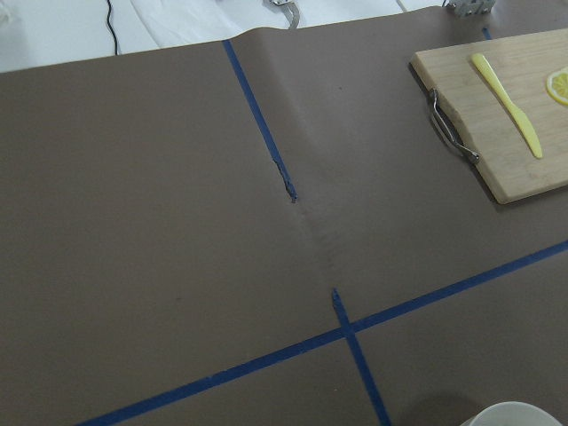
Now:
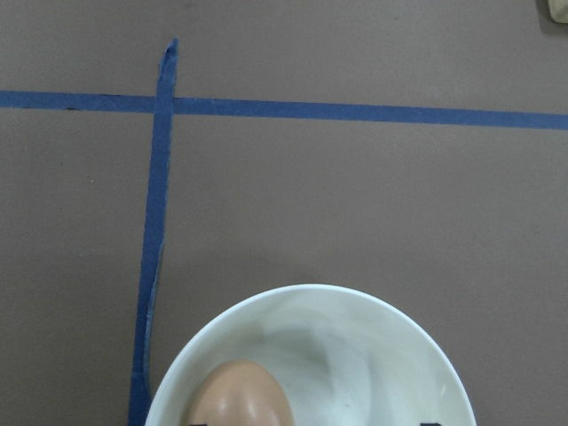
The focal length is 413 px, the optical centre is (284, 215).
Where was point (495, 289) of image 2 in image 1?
[541, 366]
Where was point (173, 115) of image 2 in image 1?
[355, 334]
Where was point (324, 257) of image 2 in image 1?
[461, 383]
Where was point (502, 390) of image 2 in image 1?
[567, 417]
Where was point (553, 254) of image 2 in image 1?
[556, 335]
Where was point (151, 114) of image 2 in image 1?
[344, 338]
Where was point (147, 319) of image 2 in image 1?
out of view
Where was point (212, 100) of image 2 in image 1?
[369, 317]
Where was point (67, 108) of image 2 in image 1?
[302, 352]
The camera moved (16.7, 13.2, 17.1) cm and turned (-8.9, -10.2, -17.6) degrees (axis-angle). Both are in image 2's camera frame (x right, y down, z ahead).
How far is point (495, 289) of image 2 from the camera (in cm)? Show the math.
Match in image 1: (541, 366)
Lens distortion: small
Without the rotation = (541, 366) rotated by (8.9, 10.2, 17.6) degrees = (580, 396)
Parallax in y = 396 - 289 = 107 px
Pixels from centre = 396 - 215 = 181 px
Depth = (focal length * move down - pixels from centre * move ahead) / parallax = (413 * 13.2 - 181 * 17.1) / 107 = (5451.6 - 3095.1) / 107 = 2356.5 / 107 = 22.0 cm
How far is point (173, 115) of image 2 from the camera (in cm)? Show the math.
Match in image 1: (355, 334)
Lens distortion: small
Without the rotation = (355, 334) rotated by (8.9, 10.2, 17.6) degrees = (398, 298)
Parallax in x = 398 - 173 = 225 px
Pixels from centre = 398 - 284 = 114 px
Depth = (focal length * move right - pixels from centre * move ahead) / parallax = (413 * 16.7 - 114 * 17.1) / 225 = (6897.1 - 1949.4) / 225 = 4947.7 / 225 = 22.0 cm
